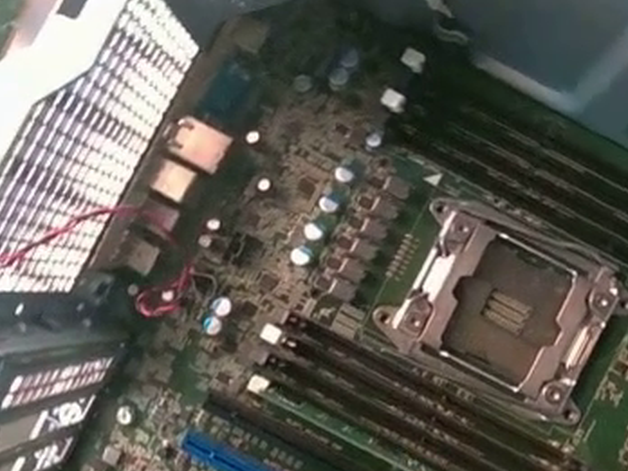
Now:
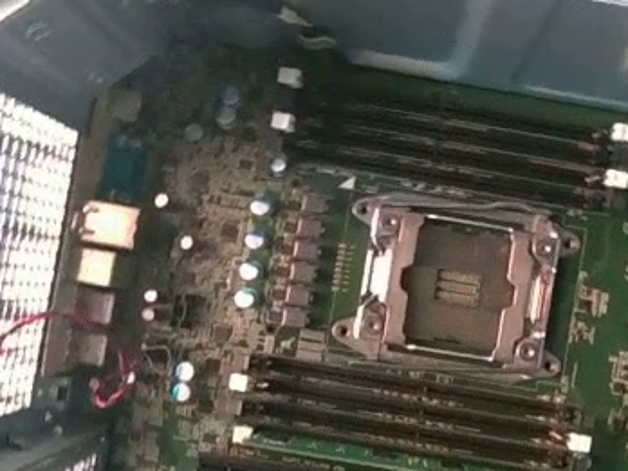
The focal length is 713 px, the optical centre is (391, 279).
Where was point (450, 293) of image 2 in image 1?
[497, 314]
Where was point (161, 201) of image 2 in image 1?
[252, 137]
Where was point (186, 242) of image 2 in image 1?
[263, 184]
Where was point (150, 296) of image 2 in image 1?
[212, 225]
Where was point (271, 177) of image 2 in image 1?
[362, 149]
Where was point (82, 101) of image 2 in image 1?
[215, 19]
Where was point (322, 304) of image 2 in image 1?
[372, 285]
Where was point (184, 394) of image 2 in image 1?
[214, 328]
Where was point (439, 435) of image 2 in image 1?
[443, 446]
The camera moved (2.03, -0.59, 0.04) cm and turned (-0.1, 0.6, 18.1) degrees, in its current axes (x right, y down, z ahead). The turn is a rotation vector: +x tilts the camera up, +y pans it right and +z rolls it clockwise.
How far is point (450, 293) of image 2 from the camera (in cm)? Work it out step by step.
Same point in image 1: (497, 314)
Lens distortion: small
Without the rotation = (497, 314) rotated by (0.1, -0.6, -18.1) degrees = (495, 279)
Disparity in x = 495 − 450 = 45 px
Pixels from centre = 495 − 391 = 104 px
Depth = (focal length × move right − pixels from centre × move ahead) / disparity = (713 × 2.03 − 104 × 0.04) / 45 = (1447.39 − 4.16) / 45 = 1443.23 / 45 = 32.1 cm
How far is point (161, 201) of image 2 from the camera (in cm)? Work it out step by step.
Same point in image 1: (252, 137)
Lens distortion: small
Without the rotation = (252, 137) rotated by (0.1, -0.6, -18.1) degrees = (207, 187)
Disparity in x = 207 − 161 = 46 px
Pixels from centre = 207 − 391 = -184 px
Depth = (focal length × move right − pixels from centre × move ahead) / disparity = (713 × 2.03 − (-184) × 0.04) / 46 = (1447.39 − (-7.36)) / 46 = 1454.75 / 46 = 31.6 cm
